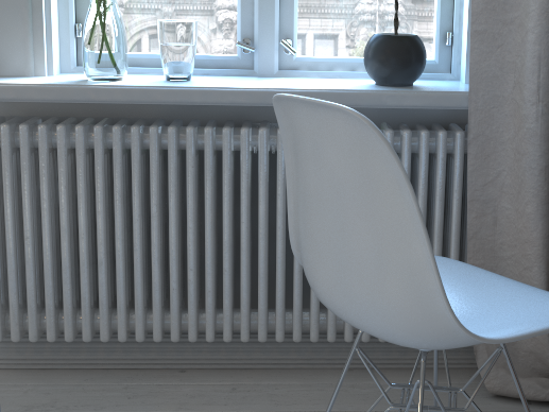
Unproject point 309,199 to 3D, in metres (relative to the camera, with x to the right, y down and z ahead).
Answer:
(0.06, -0.01, 1.56)

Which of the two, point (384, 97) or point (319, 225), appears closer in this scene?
point (319, 225)

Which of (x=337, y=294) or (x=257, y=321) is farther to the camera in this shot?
(x=257, y=321)

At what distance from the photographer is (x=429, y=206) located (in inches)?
94.8

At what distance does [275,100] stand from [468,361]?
4.08 feet

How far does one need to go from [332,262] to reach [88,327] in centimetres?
103

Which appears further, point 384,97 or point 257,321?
point 257,321

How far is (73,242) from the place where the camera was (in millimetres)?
2380

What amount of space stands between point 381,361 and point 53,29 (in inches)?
47.0

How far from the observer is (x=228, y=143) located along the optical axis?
89.4 inches

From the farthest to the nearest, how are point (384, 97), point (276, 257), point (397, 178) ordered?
point (276, 257), point (384, 97), point (397, 178)

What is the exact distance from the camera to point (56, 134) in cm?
228

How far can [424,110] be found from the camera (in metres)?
2.39

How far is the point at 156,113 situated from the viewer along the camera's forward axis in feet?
7.89

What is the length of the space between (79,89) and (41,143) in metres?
0.17

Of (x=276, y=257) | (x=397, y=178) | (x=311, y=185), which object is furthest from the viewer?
(x=276, y=257)

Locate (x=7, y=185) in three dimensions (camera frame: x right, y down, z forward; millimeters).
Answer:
(-631, -51, 2306)

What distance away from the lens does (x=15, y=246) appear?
92.4 inches

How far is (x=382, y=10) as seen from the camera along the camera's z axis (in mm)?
2450

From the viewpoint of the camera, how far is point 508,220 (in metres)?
2.23

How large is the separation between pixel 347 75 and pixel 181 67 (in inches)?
17.4

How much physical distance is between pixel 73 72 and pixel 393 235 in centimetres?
130

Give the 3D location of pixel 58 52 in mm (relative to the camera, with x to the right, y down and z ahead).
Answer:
(-544, -390, 2435)
